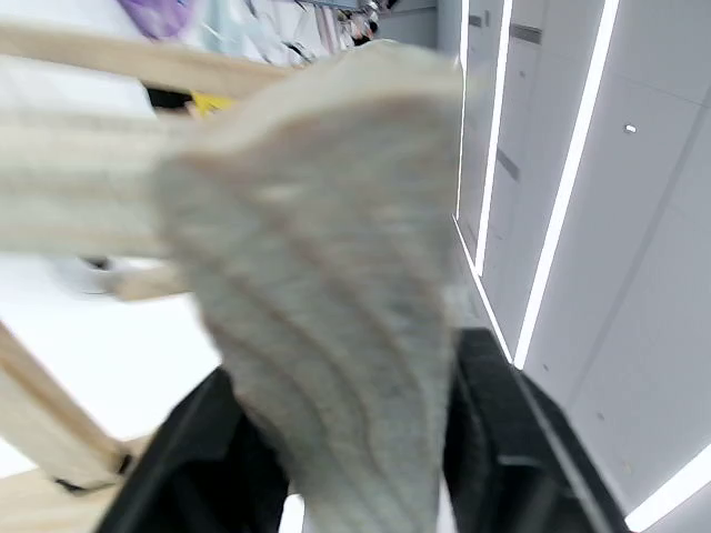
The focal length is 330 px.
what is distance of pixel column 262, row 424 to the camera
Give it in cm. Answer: approximately 6.0 centimeters
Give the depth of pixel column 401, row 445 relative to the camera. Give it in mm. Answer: approximately 61 millimeters
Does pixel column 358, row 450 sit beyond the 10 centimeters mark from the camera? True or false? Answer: false
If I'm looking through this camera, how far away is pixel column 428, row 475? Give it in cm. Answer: approximately 6.4 centimeters
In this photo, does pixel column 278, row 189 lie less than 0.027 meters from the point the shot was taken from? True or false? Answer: false
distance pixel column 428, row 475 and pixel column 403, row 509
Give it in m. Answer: approximately 0.010 meters
